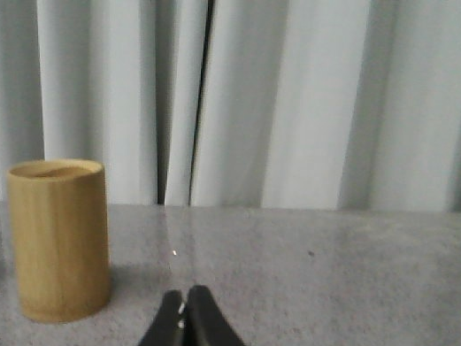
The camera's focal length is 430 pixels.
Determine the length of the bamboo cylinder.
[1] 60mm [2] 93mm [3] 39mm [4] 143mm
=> [4] 143mm
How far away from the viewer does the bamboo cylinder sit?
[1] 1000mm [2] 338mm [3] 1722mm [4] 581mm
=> [2] 338mm
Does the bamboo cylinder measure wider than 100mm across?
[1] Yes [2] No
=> [2] No
